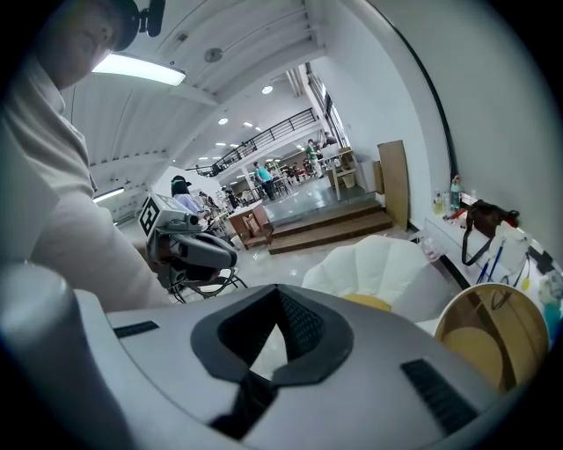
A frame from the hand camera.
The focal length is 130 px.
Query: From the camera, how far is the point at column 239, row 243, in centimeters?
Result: 269.4 centimeters.
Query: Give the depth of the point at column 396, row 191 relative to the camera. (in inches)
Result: 52.7 inches.
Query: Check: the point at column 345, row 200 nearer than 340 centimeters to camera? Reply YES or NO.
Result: YES.
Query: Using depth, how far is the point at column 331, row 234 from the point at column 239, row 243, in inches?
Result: 71.4 inches.
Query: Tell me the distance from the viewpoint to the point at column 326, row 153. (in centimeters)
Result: 262.3 centimeters.
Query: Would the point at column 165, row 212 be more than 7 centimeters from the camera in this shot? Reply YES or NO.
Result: YES.
